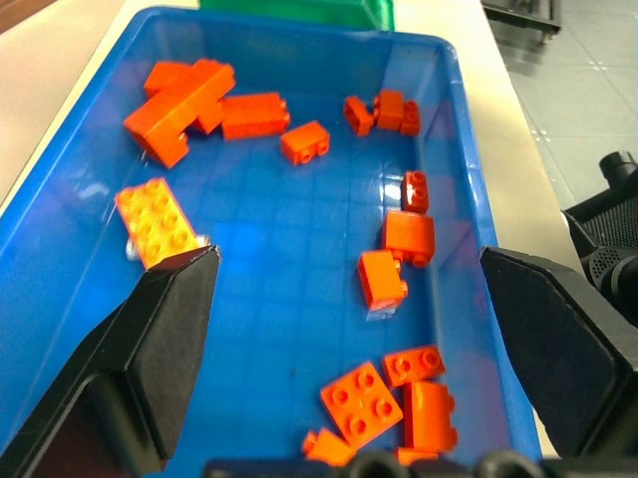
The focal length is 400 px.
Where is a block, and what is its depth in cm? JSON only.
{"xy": [360, 402], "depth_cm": 18.1}
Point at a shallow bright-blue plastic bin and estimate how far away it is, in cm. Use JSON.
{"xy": [291, 228], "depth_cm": 24.6}
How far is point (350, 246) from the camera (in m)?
0.242
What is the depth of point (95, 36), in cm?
34.9
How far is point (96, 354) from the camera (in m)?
0.060
